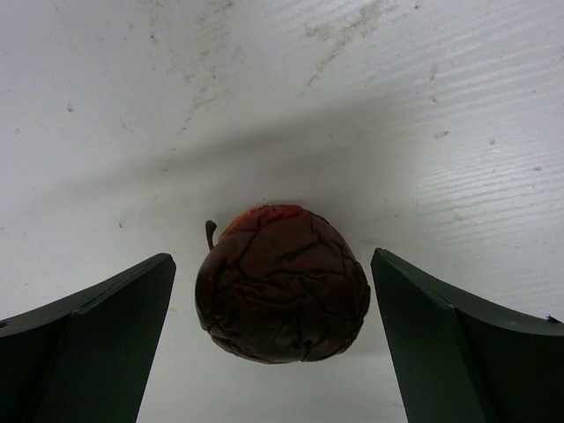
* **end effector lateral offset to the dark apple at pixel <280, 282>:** Right by 0.4 centimeters.
